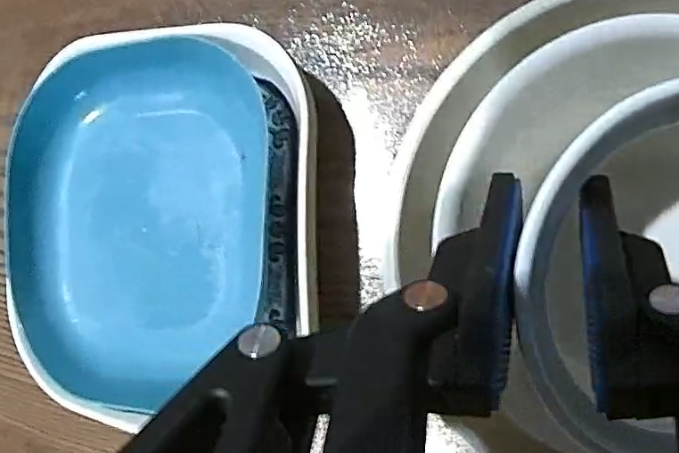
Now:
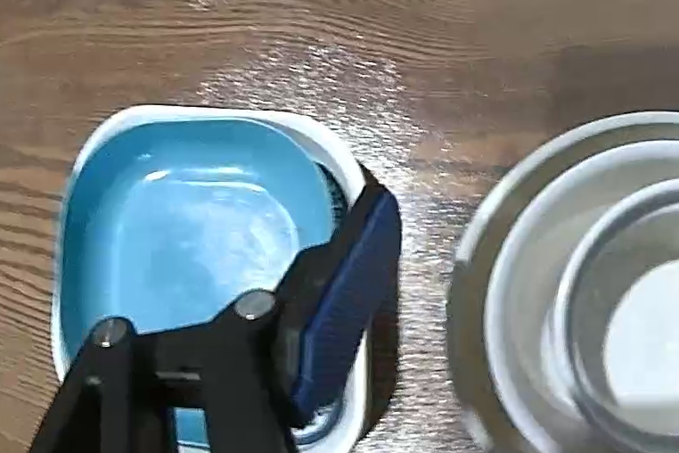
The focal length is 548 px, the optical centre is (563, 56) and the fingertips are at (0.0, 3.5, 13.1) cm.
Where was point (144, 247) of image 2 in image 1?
[87, 193]
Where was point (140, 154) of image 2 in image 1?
[79, 92]
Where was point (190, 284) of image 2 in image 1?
[135, 226]
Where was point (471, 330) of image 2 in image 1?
[419, 256]
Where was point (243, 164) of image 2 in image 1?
[182, 88]
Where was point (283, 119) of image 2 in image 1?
[223, 32]
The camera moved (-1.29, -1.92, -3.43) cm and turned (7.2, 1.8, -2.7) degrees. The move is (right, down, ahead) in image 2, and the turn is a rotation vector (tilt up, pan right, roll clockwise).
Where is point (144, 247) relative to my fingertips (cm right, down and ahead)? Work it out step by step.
Same point in image 1: (87, 193)
Lens distortion: too large to triangulate
Depth by eye ≈ 16.9 cm
Right of the camera ≈ -17.5 cm
Down from the camera ≈ 8.0 cm
Offset = (right, down, depth) - fingertips = (-17.5, 8.0, 16.9) - (0.0, 3.5, 13.1) = (-17.5, 4.5, 3.8) cm
Is that point where the fingertips would close? no
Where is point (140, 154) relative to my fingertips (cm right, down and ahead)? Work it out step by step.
Same point in image 1: (79, 92)
Lens distortion: too large to triangulate
Depth by eye ≈ 17.9 cm
Right of the camera ≈ -18.0 cm
Down from the camera ≈ 4.2 cm
Offset = (right, down, depth) - fingertips = (-18.0, 4.2, 17.9) - (0.0, 3.5, 13.1) = (-18.0, 0.7, 4.8) cm
Is that point where the fingertips would close? no
